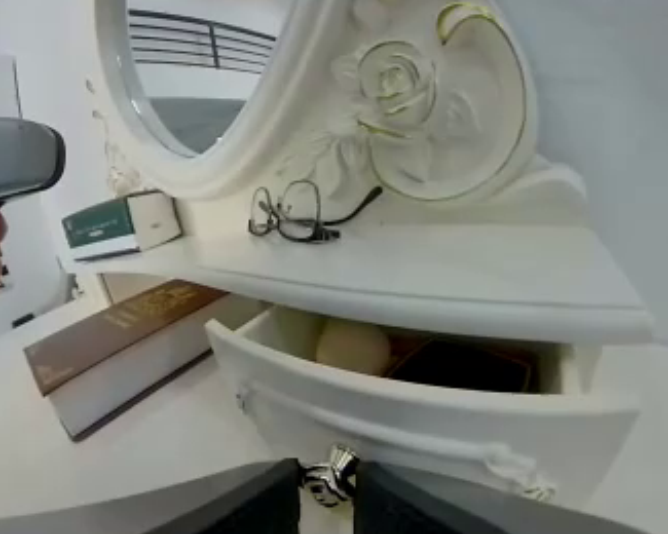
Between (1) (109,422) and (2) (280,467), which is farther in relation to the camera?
(1) (109,422)

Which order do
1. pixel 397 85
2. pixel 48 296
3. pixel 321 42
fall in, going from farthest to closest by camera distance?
pixel 48 296, pixel 321 42, pixel 397 85

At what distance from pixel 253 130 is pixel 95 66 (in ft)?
1.38

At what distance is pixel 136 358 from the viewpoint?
209 mm

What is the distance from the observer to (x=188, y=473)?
143 millimetres

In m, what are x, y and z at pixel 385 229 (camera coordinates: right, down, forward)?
(0.039, -0.029, 0.235)

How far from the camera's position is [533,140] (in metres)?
0.17

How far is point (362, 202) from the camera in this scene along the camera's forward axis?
0.828 feet

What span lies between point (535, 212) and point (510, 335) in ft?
0.43

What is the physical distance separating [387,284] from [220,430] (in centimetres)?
14.7

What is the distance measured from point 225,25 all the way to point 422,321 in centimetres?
55.7

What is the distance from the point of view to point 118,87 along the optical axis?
0.42 meters

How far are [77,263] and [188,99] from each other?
1.001ft

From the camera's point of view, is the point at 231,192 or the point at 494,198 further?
the point at 231,192

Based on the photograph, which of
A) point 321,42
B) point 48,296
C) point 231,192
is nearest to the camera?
point 321,42

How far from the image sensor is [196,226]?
0.41 meters

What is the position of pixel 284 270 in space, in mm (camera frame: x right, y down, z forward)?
(-27, 1, 166)

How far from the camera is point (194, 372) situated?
244 millimetres

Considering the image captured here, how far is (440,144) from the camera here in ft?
0.66

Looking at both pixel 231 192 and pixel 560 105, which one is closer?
pixel 560 105

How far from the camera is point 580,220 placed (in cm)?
17.0

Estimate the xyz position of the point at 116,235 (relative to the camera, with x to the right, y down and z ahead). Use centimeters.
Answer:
(-28.4, -4.8, 36.0)

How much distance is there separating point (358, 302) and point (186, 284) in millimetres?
283
